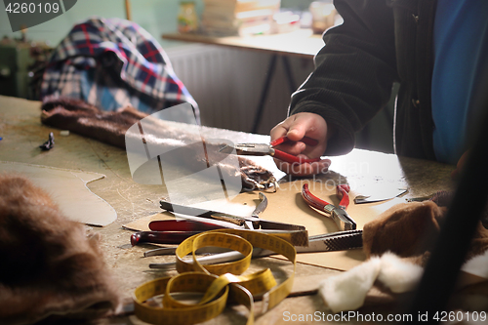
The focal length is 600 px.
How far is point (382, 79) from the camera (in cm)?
133.1
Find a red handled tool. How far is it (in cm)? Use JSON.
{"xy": [271, 149], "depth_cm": 106.7}
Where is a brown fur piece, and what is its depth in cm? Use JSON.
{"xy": [166, 130], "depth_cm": 120.4}
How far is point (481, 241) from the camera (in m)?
0.72
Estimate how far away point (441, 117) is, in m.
1.24
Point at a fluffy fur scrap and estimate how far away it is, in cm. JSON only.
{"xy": [403, 229], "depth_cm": 72.4}
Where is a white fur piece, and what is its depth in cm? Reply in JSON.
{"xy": [349, 286], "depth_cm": 65.4}
